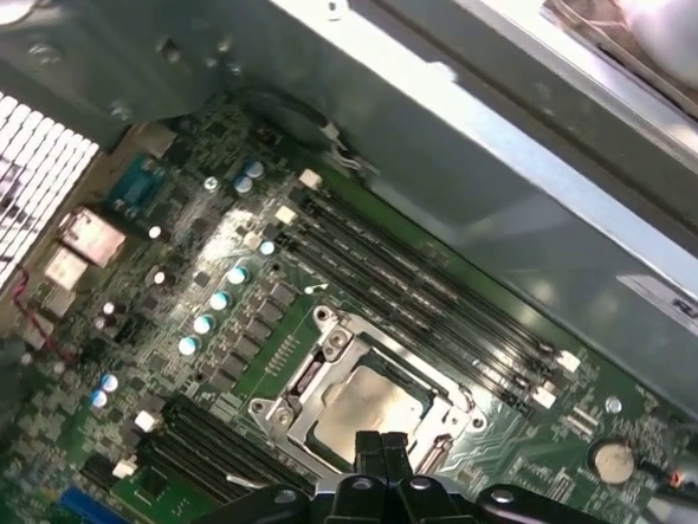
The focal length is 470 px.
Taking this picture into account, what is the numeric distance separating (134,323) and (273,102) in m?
0.126

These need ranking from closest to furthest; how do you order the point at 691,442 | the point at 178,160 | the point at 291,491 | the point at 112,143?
1. the point at 291,491
2. the point at 112,143
3. the point at 178,160
4. the point at 691,442

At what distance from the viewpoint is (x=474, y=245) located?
207 mm

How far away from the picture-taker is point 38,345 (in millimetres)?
213

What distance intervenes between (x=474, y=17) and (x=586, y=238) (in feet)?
0.219

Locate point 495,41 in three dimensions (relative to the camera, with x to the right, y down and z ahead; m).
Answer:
(0.026, -0.039, 0.084)

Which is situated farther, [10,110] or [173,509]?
[173,509]

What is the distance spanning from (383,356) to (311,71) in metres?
0.135

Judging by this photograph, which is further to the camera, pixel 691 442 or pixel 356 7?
pixel 691 442

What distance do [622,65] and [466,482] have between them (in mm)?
240

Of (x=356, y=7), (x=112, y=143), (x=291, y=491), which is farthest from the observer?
(x=112, y=143)

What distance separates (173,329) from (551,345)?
0.606ft

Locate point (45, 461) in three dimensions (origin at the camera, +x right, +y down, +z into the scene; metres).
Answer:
(-0.150, 0.099, 0.227)

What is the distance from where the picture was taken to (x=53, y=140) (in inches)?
6.62

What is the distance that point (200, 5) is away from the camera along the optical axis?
138mm

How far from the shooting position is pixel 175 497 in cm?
21.6

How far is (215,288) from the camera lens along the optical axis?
231 mm

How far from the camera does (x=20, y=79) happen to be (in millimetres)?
138

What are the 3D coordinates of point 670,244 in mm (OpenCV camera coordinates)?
(59, -3, 85)

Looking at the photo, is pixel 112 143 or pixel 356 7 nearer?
pixel 356 7

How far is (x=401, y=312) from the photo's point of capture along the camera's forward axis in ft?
0.760

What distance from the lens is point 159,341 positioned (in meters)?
0.229

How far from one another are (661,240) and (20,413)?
27.3 centimetres
